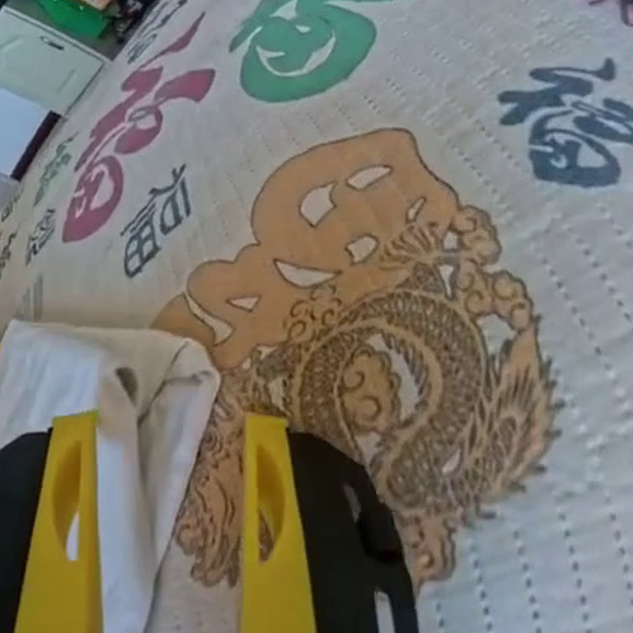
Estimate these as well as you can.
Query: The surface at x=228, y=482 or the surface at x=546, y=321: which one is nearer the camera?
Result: the surface at x=546, y=321
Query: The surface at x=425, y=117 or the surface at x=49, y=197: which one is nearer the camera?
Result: the surface at x=425, y=117
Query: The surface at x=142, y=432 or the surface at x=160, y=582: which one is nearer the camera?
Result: the surface at x=160, y=582
